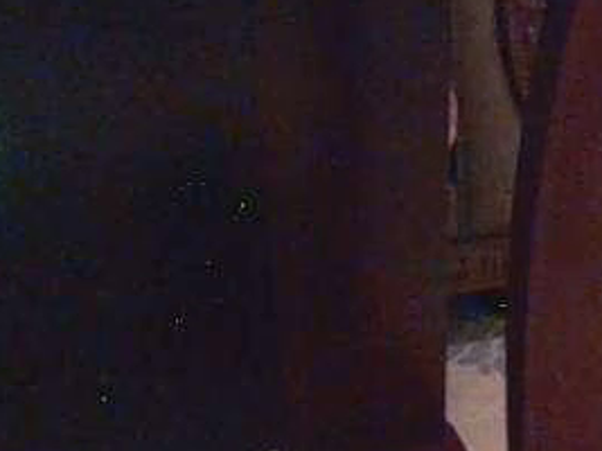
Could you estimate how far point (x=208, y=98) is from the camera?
0.781 m.
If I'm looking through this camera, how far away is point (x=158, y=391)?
0.830 m.
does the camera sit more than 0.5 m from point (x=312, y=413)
Yes.
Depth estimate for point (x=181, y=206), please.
0.802 m.
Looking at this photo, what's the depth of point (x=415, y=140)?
0.848 m.
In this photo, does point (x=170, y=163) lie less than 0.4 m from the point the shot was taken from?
No.
